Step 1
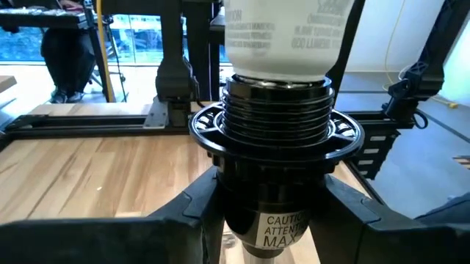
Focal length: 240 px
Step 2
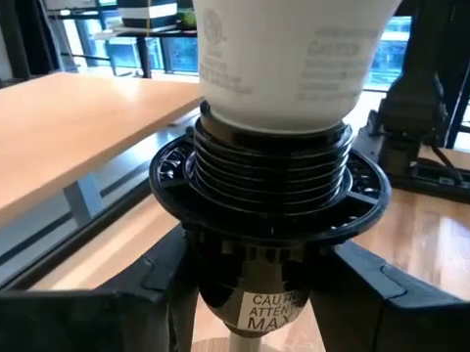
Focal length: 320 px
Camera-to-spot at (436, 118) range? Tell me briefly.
48.0 centimetres.
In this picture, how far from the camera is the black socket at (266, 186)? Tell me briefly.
Roughly 7.1 centimetres.
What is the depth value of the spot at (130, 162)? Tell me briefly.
The spot at (130, 162) sits about 62.9 centimetres away.
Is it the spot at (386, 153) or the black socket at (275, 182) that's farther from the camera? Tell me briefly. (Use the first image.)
The spot at (386, 153) is the more distant one.
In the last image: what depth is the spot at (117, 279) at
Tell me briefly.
The depth is 6.4 centimetres.
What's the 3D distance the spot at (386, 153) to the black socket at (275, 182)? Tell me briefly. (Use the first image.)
I'd say 70.2 centimetres.
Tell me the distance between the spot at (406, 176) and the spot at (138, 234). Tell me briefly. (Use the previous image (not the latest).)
165.6 centimetres
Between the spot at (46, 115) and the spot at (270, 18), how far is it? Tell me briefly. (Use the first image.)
72.3 centimetres or so.
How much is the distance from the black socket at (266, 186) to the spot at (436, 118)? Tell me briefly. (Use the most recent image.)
Straight line: 50.7 centimetres.
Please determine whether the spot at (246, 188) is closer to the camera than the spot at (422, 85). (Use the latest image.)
yes
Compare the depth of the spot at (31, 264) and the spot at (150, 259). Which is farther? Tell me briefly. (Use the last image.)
The spot at (31, 264) is the farther one.
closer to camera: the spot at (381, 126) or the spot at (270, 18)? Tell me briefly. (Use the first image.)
The closer one is the spot at (270, 18).
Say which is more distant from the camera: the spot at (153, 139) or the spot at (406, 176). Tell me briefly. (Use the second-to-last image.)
The spot at (406, 176), it's more distant.
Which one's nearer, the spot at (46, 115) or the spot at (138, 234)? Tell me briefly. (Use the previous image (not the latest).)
The spot at (138, 234) is closest.
